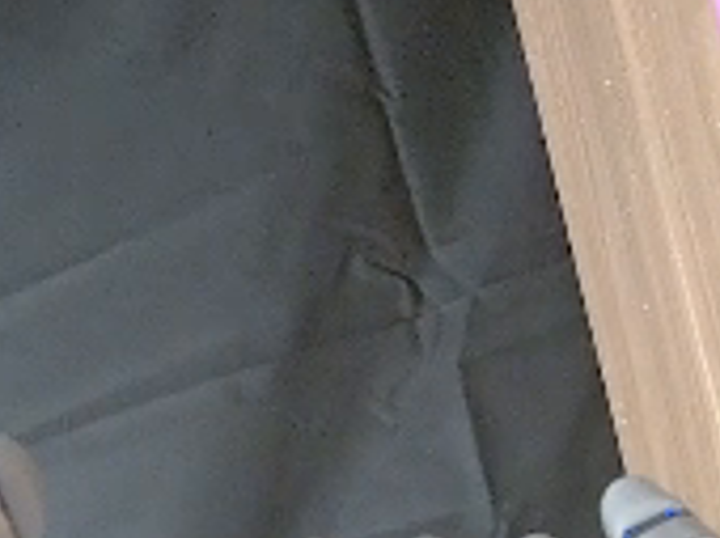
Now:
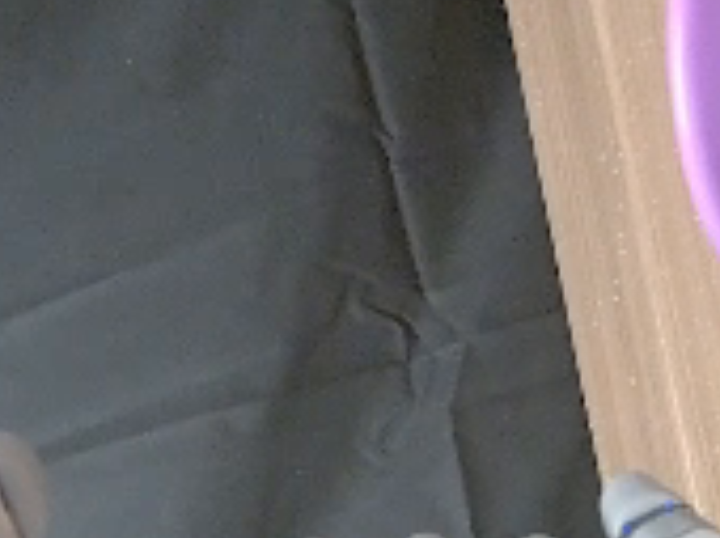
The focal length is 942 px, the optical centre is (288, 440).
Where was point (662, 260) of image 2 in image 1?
[676, 172]
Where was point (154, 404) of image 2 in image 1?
[160, 372]
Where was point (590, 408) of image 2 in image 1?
[601, 353]
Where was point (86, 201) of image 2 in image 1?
[85, 172]
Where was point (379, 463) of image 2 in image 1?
[389, 420]
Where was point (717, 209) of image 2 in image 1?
out of view
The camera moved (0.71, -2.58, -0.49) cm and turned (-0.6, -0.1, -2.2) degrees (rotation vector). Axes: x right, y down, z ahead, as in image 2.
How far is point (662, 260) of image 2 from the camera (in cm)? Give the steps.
Same point in image 1: (676, 172)
Lens distortion: small, but non-square pixels can throw off triangulation
Depth ≈ 33.6 cm
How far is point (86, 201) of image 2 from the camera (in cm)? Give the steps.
Same point in image 1: (85, 172)
Lens distortion: small, but non-square pixels can throw off triangulation
Depth ≈ 58.5 cm
